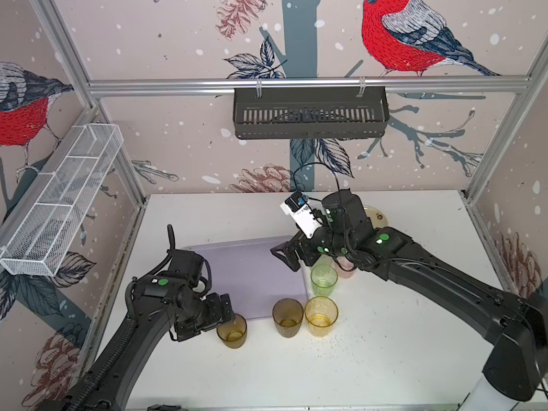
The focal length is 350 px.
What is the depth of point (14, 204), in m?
0.715
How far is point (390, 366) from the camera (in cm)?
85.7
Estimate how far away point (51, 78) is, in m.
0.834
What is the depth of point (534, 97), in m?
0.954
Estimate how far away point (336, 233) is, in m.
0.632
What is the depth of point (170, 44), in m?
0.891
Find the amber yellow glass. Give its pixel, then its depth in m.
(320, 313), 0.929 m
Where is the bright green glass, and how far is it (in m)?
(323, 278), 0.989 m
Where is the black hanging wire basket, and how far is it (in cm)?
(309, 115), 105.9 cm
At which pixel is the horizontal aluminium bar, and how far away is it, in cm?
(234, 86), 92.6 cm
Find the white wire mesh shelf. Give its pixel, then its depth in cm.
(60, 198), 79.7 cm
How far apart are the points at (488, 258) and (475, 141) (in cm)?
36.8
